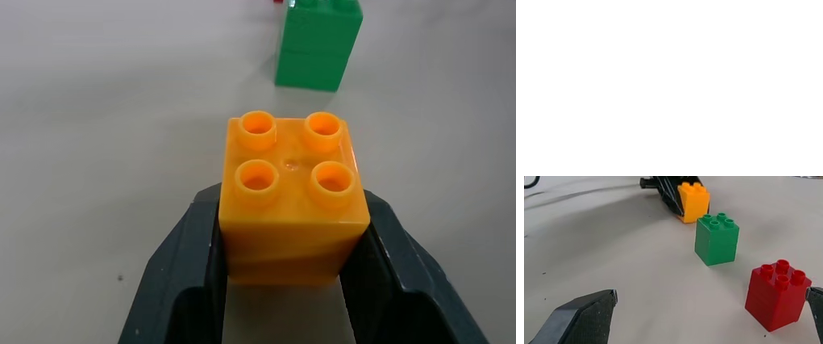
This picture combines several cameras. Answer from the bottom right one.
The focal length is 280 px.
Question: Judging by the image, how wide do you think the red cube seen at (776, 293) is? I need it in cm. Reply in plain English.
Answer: The red cube seen at (776, 293) is roughly 4.2 cm across.

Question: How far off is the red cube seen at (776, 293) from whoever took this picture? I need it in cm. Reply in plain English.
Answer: Relative to the camera, the red cube seen at (776, 293) sits at a depth of 19.0 cm.

